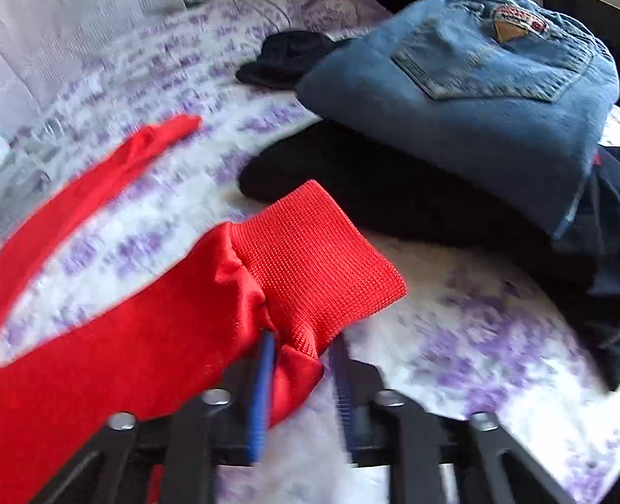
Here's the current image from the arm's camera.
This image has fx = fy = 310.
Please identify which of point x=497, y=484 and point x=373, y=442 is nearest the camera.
point x=497, y=484
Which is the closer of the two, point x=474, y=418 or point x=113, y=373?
point x=474, y=418
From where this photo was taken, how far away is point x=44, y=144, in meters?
0.327
